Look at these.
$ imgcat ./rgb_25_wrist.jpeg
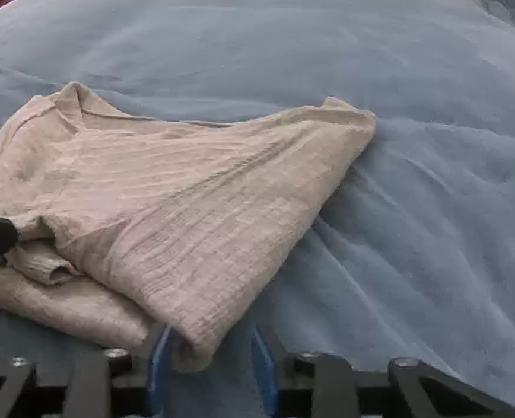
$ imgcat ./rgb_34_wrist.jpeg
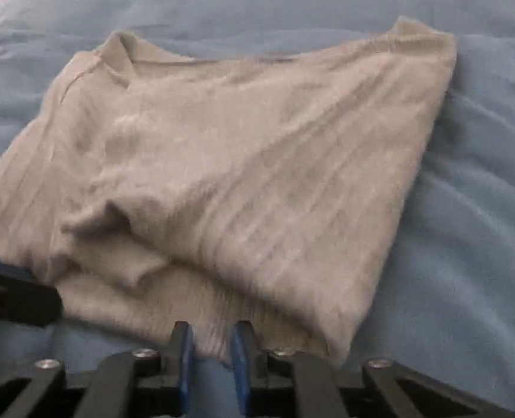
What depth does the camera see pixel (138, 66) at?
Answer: ~303 mm
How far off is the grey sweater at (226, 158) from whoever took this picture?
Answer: ~187 mm
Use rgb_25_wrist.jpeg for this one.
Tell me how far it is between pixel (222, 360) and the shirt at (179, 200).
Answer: ~87 mm
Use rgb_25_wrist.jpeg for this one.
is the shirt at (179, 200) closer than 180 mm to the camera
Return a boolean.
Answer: false
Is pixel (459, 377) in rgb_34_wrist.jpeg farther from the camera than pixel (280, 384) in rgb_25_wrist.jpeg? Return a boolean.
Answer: true
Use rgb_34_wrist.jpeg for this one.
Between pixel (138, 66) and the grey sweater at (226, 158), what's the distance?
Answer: ~159 mm
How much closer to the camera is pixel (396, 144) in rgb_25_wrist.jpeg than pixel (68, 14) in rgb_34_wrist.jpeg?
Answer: 75 mm
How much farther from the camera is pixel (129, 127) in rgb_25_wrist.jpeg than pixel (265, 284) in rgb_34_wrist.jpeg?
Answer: 210 mm
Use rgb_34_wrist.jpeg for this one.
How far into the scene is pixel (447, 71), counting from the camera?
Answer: ~217 mm
